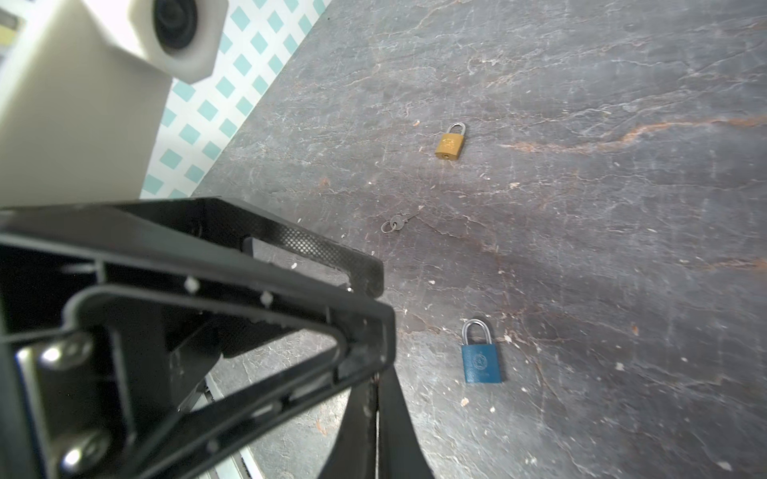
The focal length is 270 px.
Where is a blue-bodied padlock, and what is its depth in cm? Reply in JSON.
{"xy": [480, 355], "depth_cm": 19.8}
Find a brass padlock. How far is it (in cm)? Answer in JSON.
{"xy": [448, 148], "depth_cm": 28.4}
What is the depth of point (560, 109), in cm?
25.6
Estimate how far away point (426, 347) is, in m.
0.23
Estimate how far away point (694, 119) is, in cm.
20.6
